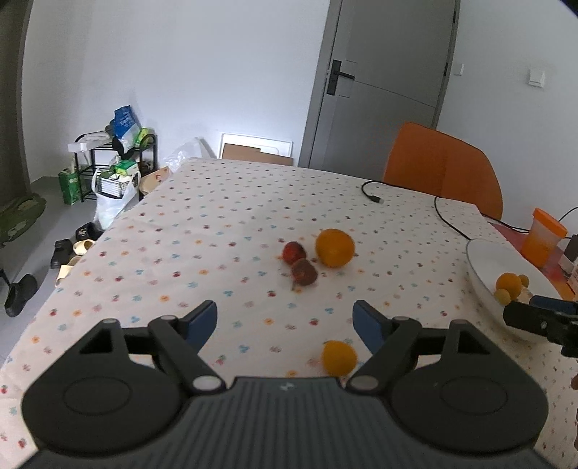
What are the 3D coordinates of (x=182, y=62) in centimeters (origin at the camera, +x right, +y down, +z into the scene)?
(-66.9, -113.5, 132.8)

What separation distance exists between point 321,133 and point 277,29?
73.8 cm

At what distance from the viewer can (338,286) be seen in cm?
25.8

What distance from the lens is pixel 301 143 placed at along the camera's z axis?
1655 millimetres

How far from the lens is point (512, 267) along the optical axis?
316 mm

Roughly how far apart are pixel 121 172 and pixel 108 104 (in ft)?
2.127

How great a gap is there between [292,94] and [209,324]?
1.657m

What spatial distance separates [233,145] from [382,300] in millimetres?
1572

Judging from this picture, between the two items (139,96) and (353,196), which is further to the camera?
(139,96)

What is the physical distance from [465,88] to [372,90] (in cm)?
60.6

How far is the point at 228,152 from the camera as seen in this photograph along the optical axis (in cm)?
161.9

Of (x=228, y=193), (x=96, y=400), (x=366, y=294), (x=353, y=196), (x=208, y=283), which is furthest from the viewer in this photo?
(x=353, y=196)

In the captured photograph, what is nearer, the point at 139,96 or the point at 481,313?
the point at 481,313

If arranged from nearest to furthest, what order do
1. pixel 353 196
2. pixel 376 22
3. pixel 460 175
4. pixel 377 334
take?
pixel 377 334 → pixel 353 196 → pixel 460 175 → pixel 376 22

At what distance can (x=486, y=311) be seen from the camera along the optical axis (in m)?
0.250

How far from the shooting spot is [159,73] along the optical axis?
1.351 metres

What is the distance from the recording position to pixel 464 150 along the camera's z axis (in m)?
0.725

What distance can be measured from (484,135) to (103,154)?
2472 mm

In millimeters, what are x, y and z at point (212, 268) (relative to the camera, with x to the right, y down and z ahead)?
(-71, 26, 249)

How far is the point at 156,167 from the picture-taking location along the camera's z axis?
5.591 ft

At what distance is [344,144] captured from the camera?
1635mm

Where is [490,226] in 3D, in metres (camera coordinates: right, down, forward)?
(0.477, -0.037, 0.504)

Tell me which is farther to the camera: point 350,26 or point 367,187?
point 350,26
